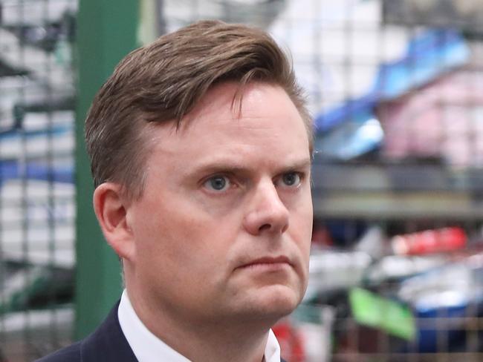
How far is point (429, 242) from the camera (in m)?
6.981
